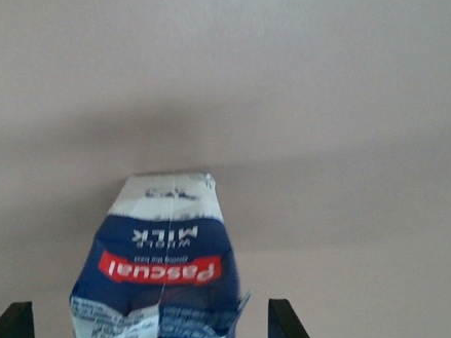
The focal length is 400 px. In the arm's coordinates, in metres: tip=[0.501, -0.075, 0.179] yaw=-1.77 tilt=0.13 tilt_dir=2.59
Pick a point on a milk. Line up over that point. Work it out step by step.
Milk: at (159, 289)
Going straight down, the gripper lands at: (151, 306)
Offset right in the picture ≈ 0.004 m
Offset up in the picture ≈ 0.011 m
Picture right, in the arm's axes = (cos(yaw), sin(yaw)) = (cos(-1.77), sin(-1.77)) = (-0.198, -0.980)
Picture up, in the arm's axes = (-sin(yaw), cos(yaw)) = (0.980, -0.198)
Move = offset right · picture right + offset up · picture up = 0.004 · (-0.198, -0.980) + 0.011 · (0.980, -0.198) = (0.010, -0.006) m
Goal = tip + move = (0.501, -0.075) + (0.010, -0.006) = (0.511, -0.081) m
Length of the move = √(0.010² + (-0.006)²) = 0.012 m
Lined up to begin with (within 0.02 m)? 0.012 < 0.02, so yes
